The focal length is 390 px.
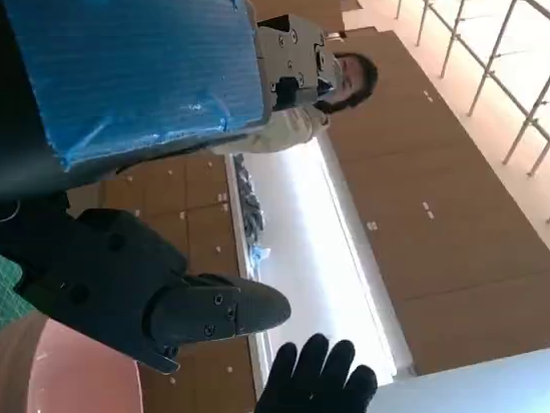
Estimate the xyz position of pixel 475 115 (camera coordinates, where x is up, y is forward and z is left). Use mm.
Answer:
(700, 3027, -1546)

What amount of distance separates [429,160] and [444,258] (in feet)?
2.228

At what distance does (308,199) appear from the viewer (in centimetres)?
252.1

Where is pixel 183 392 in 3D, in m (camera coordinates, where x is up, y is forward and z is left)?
(-0.869, 1.808, 0.426)

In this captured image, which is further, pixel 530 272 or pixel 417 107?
pixel 417 107

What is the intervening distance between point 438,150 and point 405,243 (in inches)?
28.70

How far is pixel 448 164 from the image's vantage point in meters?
2.380

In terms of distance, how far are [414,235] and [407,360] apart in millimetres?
664

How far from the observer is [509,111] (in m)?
2.977

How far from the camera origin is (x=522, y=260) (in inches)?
77.31

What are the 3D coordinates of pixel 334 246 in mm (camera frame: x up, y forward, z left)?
(-230, 2280, -343)

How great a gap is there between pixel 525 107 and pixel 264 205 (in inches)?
81.13

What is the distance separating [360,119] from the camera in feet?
8.890

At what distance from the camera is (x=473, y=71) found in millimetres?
3262

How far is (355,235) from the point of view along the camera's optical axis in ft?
7.185

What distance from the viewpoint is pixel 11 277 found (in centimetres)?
37.3

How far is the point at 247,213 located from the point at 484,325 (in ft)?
4.720

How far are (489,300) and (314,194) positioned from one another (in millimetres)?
1155

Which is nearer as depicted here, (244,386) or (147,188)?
(244,386)

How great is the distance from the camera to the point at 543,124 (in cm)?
275.9
